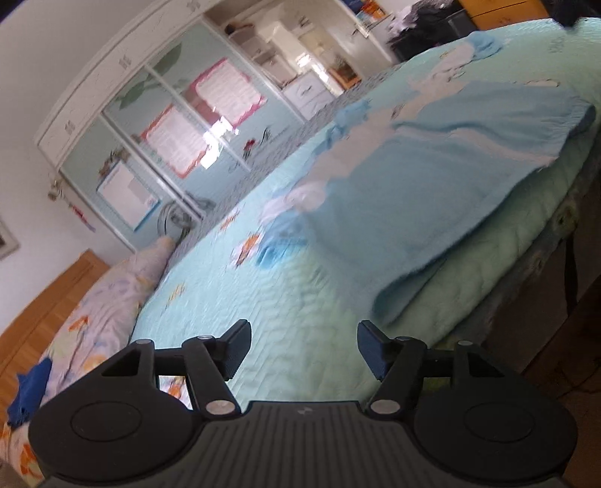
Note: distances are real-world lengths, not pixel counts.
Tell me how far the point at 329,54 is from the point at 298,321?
3654 millimetres

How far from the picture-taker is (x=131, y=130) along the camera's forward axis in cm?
208.1

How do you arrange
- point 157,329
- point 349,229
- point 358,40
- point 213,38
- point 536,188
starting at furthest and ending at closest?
point 358,40 → point 213,38 → point 157,329 → point 349,229 → point 536,188

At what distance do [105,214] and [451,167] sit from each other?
295.8cm

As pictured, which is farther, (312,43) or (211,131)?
(312,43)

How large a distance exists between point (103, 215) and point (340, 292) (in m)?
2.91

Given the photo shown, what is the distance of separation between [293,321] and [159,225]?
8.628 feet

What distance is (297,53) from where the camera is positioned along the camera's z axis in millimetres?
2617

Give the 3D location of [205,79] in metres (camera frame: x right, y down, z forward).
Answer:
(-0.900, -1.647, 2.084)

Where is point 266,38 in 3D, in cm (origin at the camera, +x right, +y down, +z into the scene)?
(-42.1, -250.3, 245.4)

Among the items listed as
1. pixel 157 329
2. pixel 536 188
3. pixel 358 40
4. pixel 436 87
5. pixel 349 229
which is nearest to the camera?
pixel 536 188

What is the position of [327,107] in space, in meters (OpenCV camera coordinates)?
(0.150, -0.930, 1.551)

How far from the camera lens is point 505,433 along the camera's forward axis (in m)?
0.04

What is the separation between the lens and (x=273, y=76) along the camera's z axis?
2351mm

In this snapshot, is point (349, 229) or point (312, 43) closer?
point (349, 229)

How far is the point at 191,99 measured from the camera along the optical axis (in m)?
2.13

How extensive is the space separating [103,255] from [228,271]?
2139mm

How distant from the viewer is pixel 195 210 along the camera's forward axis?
8.280ft

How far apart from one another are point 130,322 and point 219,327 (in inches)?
26.71

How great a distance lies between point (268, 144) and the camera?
2.46 metres

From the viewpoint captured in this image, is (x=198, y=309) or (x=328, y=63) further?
(x=328, y=63)

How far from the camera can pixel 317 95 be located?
2.37 metres

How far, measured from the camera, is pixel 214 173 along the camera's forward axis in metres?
2.45
